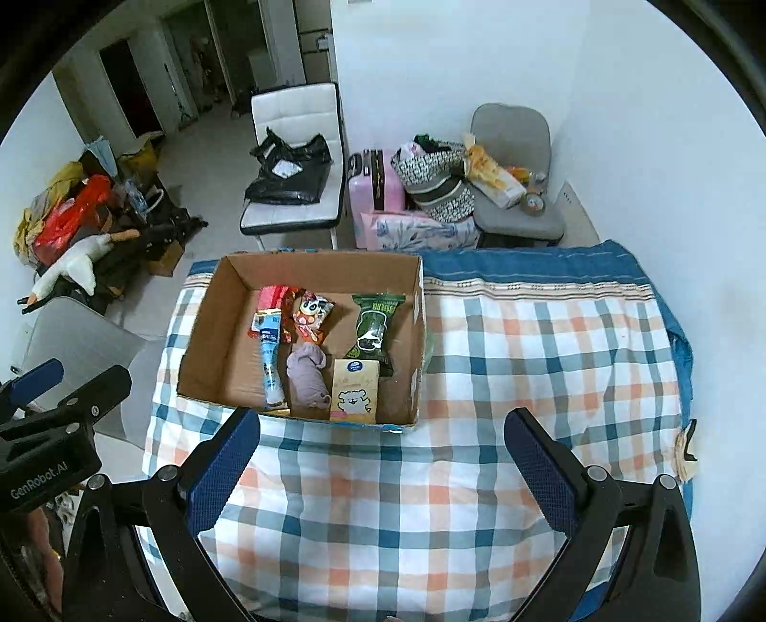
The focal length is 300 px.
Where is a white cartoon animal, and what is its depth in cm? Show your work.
Location: (354, 402)
Endpoints: (338, 401), (369, 401)
Apparent size = 369 - 338 = 31 px
Real size ≈ 4.2 cm
Depth = focal length × real size / apparent size = 300 × 4.2 / 31 = 40.6 cm
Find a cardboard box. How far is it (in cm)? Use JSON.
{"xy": [221, 368], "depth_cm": 44.9}
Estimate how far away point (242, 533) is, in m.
0.319
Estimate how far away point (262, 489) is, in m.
0.358
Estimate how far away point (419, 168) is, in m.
0.954
